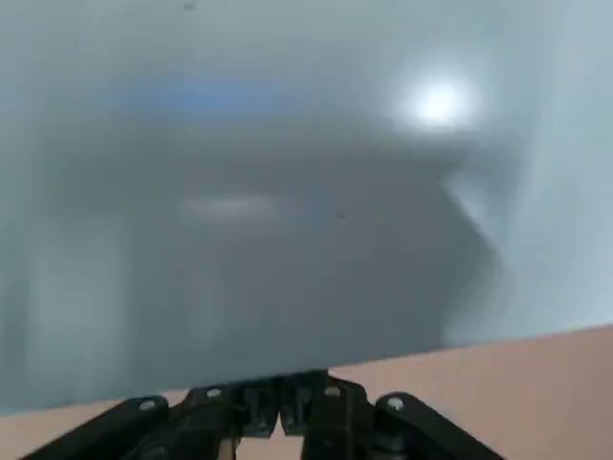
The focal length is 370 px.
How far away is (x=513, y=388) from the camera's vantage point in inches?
16.50

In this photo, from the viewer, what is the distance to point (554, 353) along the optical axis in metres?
0.409

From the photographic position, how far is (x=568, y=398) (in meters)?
0.416

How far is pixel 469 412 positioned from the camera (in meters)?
0.428

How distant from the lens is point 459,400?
42.7 centimetres

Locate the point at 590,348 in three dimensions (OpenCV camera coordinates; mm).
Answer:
(310, 126, 404)

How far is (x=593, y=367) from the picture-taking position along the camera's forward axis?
0.408 m

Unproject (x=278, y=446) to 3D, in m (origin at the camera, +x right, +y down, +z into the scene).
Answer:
(-0.039, 0.262, 0.455)

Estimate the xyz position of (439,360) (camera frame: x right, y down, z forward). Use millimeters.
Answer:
(148, 145, 420)

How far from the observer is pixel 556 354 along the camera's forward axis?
0.408 meters

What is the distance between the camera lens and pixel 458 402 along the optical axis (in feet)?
1.401

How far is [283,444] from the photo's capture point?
1.489 ft
